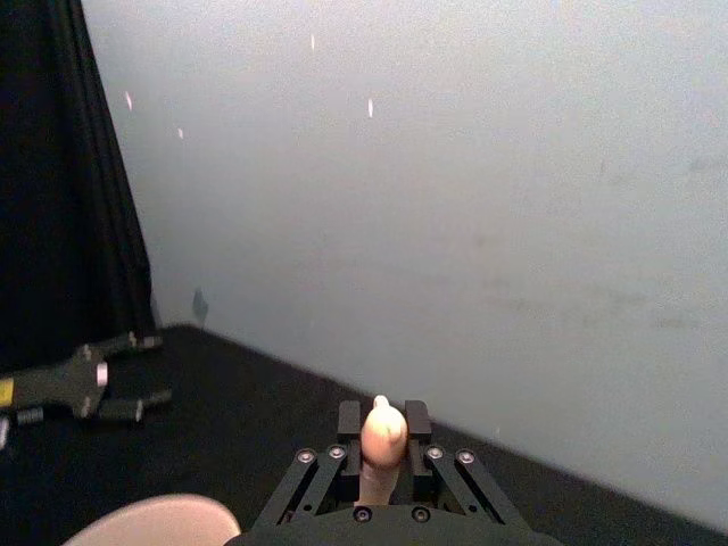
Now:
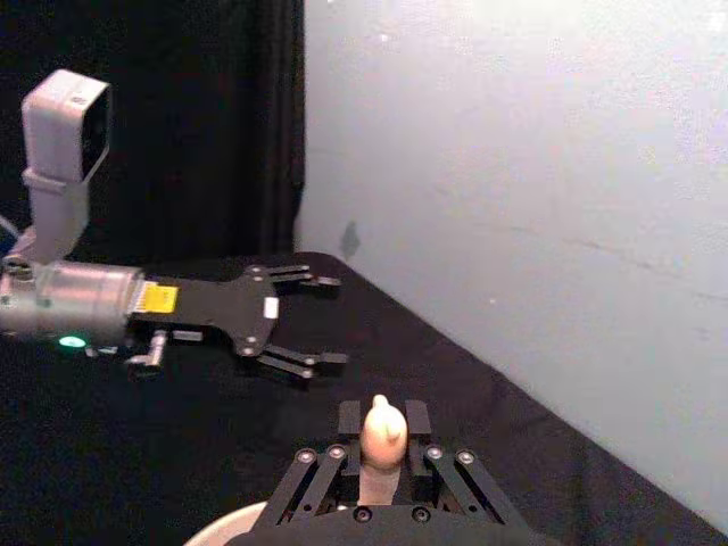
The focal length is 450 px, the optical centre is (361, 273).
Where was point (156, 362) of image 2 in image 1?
[3, 446]
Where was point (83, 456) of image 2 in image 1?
out of view
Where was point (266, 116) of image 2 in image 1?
[95, 214]
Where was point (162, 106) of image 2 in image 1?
out of view
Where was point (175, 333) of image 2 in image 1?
[18, 417]
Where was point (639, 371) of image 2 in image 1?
[408, 342]
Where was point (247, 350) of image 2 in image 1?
[84, 411]
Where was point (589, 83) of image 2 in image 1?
[319, 150]
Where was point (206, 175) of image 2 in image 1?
[46, 281]
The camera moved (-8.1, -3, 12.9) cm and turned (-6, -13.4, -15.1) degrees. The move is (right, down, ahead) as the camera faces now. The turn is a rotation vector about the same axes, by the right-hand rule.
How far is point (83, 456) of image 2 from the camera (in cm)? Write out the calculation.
Match in image 1: out of view, so can't triangulate
Depth ~ 34.7 cm
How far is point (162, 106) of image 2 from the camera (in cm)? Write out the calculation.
Match in image 1: out of view, so can't triangulate
Depth ~ 82.7 cm
